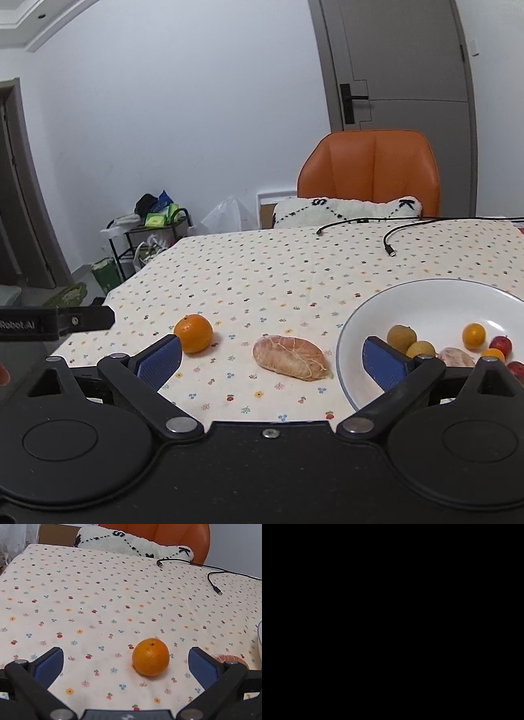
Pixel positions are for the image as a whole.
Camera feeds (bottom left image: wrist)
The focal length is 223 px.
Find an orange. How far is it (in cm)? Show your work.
Position in the image: (150, 657)
Edges: (131, 657), (170, 657)
Apparent size = 170 − 131 = 39 px
Real size ≈ 4.1 cm
Depth = focal length × real size ÷ apparent size = 223 × 4.1 ÷ 39 = 23.4 cm
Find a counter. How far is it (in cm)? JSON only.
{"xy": [99, 592], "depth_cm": 36.4}
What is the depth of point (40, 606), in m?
0.295
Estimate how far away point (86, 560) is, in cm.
45.9
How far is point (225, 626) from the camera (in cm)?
36.3
